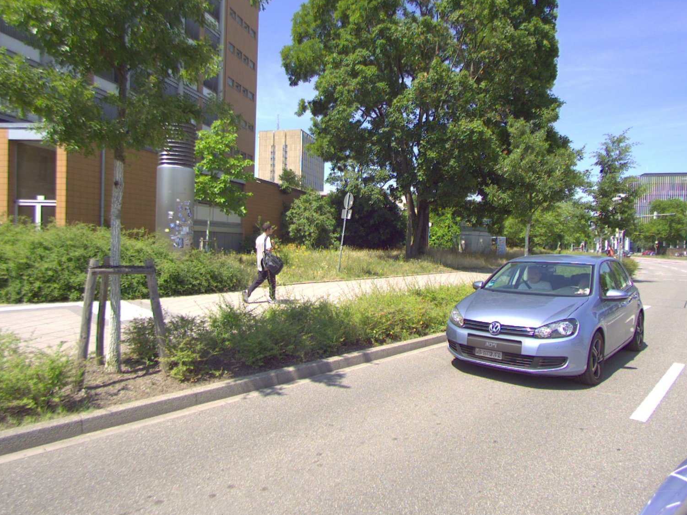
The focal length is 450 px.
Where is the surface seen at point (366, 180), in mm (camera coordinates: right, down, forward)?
(1209, -3918, 24007)

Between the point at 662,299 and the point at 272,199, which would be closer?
the point at 662,299

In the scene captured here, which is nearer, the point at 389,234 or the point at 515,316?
the point at 515,316

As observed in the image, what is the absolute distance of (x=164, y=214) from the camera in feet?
36.3

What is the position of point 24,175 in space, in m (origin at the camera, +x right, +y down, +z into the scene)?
(-12.20, -3.01, 16.70)

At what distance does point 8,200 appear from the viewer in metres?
16.1

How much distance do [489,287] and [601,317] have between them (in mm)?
1541

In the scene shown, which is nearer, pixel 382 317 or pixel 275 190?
pixel 382 317

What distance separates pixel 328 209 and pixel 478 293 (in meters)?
30.4

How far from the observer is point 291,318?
6675 millimetres

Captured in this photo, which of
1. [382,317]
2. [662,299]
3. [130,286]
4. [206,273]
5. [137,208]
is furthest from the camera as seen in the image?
[137,208]

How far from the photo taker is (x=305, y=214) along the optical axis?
31.1 metres

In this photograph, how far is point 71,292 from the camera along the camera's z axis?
8821 mm

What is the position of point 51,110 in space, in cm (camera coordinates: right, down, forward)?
(-284, -137, 425)

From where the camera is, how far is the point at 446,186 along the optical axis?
72.9 feet

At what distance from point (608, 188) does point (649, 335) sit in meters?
15.6

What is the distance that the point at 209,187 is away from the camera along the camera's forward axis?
14847 mm

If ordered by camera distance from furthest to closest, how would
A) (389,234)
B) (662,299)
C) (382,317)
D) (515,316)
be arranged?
1. (389,234)
2. (662,299)
3. (382,317)
4. (515,316)

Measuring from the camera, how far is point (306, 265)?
17.1 m

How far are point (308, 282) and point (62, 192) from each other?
9.53 m

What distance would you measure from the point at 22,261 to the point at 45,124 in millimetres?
6246

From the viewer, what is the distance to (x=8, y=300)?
840 cm

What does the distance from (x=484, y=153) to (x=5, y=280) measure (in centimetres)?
2168
